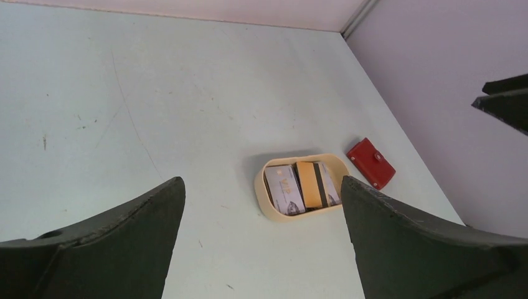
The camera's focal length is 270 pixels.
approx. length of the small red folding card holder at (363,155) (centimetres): 10.5
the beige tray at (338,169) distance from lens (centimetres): 52.6
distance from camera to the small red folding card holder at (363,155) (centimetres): 59.2
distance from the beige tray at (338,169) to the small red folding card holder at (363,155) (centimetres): 10.4
